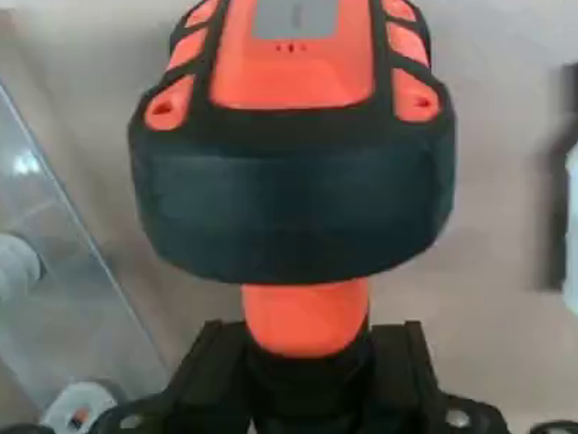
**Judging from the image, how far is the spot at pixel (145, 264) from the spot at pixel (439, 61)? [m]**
0.161 m.

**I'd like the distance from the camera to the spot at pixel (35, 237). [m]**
0.273 m.

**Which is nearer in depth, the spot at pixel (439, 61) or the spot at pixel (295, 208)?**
The spot at pixel (295, 208).

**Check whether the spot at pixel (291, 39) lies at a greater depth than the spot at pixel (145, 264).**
No.

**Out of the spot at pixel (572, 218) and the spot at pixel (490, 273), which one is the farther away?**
The spot at pixel (490, 273).

